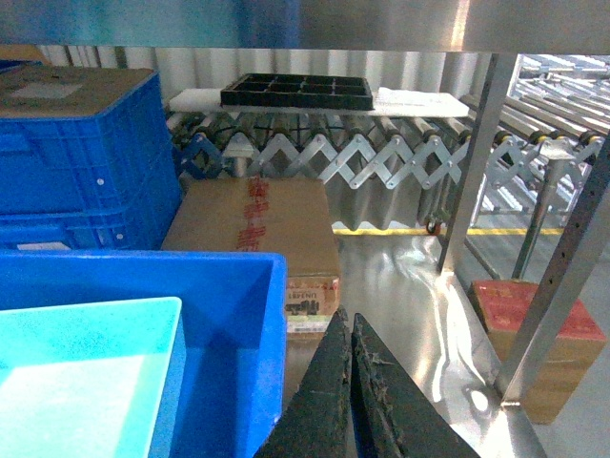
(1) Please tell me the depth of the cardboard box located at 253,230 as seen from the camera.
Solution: 35.5 inches
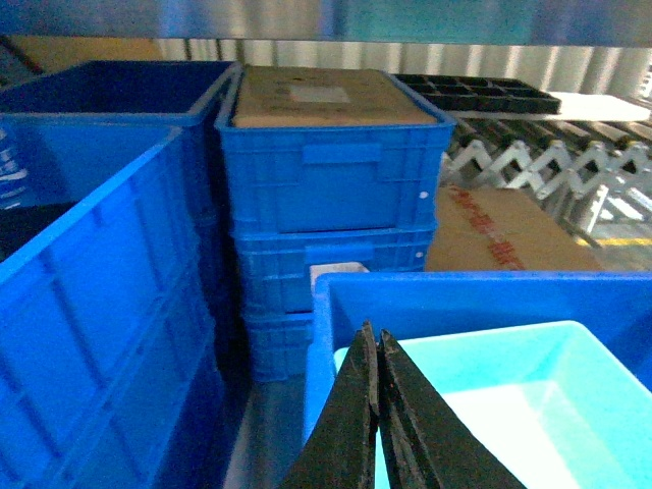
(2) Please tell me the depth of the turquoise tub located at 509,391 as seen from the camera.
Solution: 21.7 inches
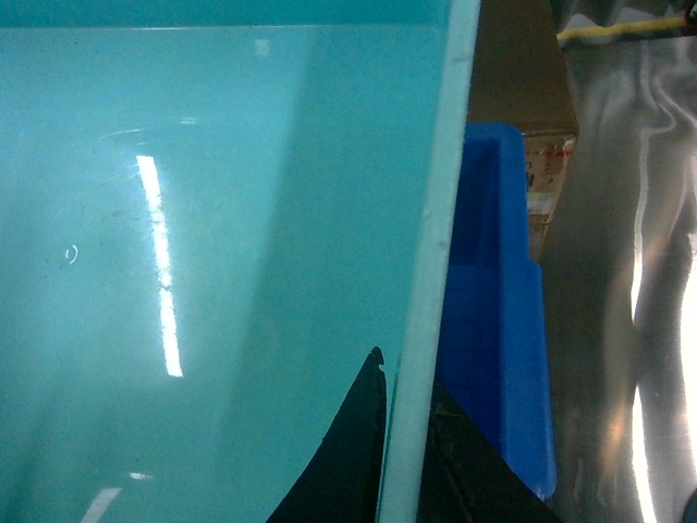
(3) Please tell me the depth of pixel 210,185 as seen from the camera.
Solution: 6.8 inches
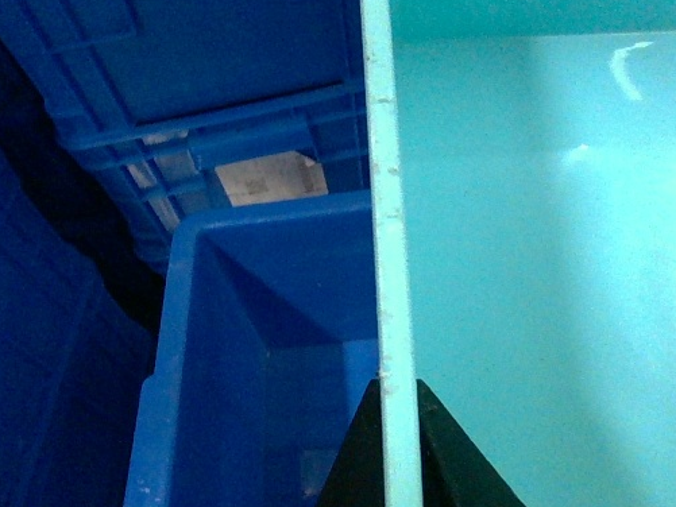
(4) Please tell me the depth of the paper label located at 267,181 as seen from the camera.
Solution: 20.4 inches
